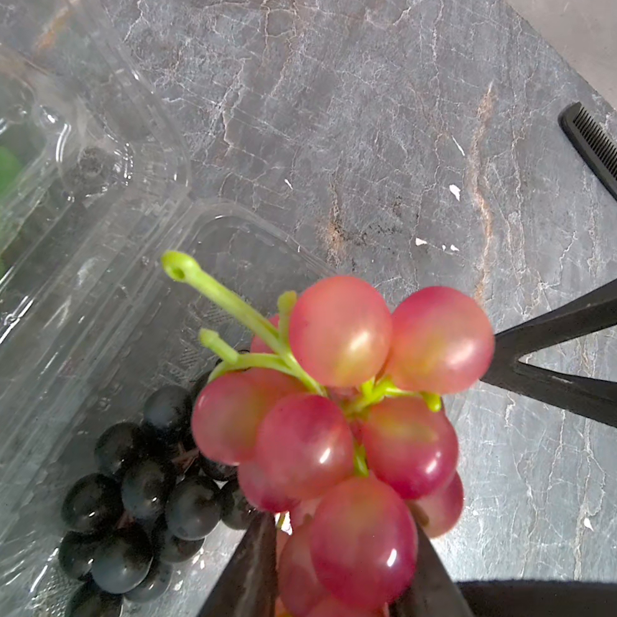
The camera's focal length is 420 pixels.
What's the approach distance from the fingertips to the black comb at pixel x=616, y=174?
I'd say 278 millimeters.

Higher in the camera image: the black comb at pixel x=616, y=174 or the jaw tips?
The black comb at pixel x=616, y=174 is higher in the camera image.

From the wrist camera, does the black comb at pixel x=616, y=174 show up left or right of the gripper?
It's right for the black comb at pixel x=616, y=174.

